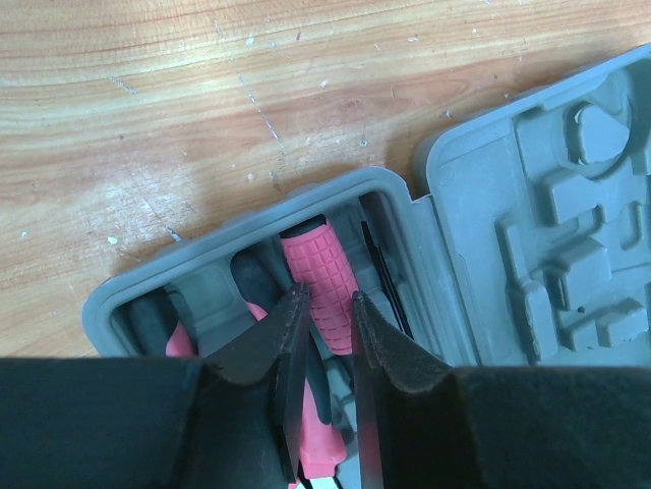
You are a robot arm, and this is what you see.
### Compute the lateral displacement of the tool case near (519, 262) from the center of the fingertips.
The side-to-side move that centers the gripper on the tool case near (519, 262) is 8.7 cm to the right.

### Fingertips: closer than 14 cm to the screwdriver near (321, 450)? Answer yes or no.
Yes

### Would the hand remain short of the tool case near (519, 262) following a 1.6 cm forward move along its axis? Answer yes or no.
Yes

